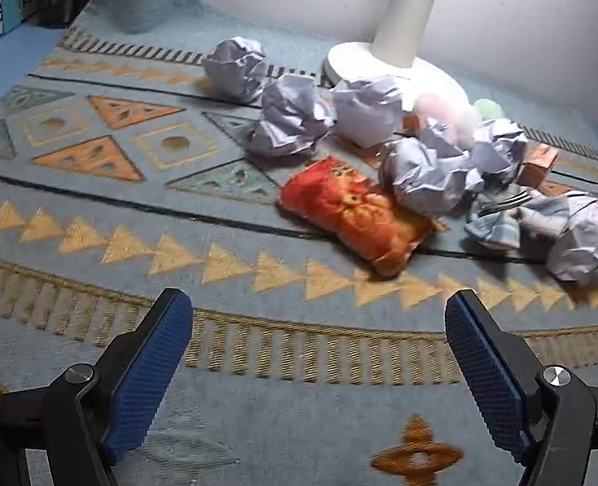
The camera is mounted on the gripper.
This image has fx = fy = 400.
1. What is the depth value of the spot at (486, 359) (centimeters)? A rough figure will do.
9 cm
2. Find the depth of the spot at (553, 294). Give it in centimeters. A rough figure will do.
23 cm
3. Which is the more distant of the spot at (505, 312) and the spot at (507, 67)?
the spot at (507, 67)
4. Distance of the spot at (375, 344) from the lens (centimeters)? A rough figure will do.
19 cm
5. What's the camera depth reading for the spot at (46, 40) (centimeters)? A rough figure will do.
32 cm
